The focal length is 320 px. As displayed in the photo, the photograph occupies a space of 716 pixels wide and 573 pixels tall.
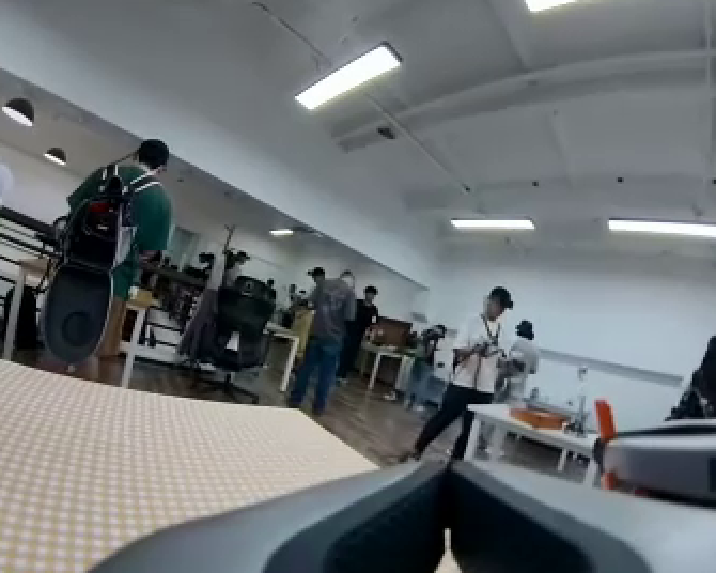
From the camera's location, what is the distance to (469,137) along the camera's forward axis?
335.8 centimetres

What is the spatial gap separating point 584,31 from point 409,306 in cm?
432.9

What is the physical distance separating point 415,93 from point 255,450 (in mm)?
3520

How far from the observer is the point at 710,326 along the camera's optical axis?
2449 mm

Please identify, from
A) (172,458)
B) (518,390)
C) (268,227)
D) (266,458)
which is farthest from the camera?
(268,227)

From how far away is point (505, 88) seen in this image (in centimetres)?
252.5

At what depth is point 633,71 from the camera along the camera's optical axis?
1.68 metres

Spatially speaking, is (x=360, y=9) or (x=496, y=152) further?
(x=496, y=152)

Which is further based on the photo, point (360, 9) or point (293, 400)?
point (293, 400)

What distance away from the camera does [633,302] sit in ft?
10.62

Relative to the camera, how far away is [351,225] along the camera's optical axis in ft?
15.55

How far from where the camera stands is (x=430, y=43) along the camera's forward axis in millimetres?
2468

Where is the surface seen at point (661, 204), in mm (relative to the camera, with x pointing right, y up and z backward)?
(3212, 962, -2468)

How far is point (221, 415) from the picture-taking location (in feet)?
2.53

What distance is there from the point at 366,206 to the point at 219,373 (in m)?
3.04

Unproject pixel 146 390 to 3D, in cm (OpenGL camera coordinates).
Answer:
(-181.2, -83.7, -253.4)

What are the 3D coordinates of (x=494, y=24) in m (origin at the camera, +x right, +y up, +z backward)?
(0.967, 2.122, -2.011)

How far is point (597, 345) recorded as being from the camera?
11.382 ft

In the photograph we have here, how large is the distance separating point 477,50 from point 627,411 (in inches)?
176.36

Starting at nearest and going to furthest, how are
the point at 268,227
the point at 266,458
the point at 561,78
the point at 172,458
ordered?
the point at 172,458 < the point at 266,458 < the point at 561,78 < the point at 268,227

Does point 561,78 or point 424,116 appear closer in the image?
point 561,78

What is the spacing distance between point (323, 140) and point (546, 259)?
3.64 m

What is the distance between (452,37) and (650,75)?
1.68 m
